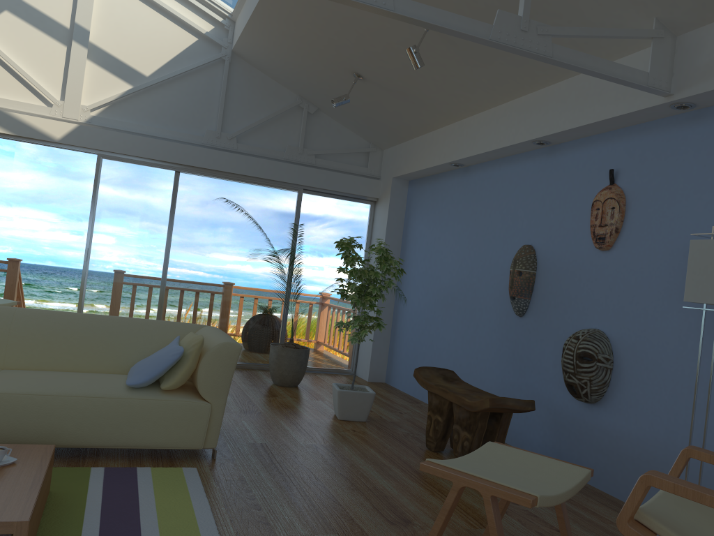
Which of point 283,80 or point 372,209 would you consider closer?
point 283,80

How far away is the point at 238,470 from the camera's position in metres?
3.23

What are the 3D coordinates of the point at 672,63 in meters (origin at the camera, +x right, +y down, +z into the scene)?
(1.67, -1.08, 3.28)

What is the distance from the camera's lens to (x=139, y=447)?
3.17 m

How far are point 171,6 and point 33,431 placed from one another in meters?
4.68

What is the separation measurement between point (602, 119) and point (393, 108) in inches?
96.2

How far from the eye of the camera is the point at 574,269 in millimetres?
4109

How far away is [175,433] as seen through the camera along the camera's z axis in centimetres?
322

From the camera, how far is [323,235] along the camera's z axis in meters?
6.83

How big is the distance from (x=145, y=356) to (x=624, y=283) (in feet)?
9.58

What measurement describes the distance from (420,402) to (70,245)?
881 centimetres

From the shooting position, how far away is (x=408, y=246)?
257 inches

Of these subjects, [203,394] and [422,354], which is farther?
[422,354]

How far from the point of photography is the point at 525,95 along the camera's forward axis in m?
4.52

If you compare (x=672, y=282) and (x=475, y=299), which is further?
(x=475, y=299)

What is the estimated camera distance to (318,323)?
6.84 meters

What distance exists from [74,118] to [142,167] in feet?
2.44

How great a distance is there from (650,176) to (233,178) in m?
4.11

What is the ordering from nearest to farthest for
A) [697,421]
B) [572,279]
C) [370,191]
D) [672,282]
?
[697,421], [672,282], [572,279], [370,191]

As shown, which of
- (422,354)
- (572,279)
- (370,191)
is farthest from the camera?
(370,191)

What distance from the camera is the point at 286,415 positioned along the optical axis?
4.60m

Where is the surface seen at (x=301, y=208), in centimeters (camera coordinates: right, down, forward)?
(-60, -65, 673)

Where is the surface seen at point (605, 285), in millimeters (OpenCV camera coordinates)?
(1538, 110, 3826)
